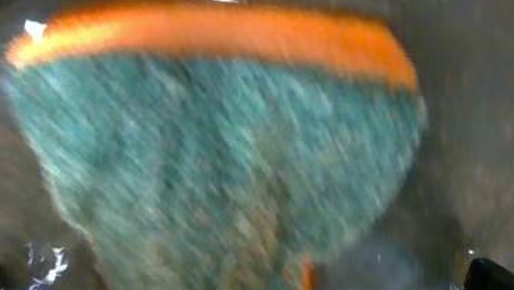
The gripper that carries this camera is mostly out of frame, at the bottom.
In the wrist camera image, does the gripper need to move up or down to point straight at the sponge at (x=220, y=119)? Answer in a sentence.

In the camera picture, the jaws need to travel toward the sponge by going up.

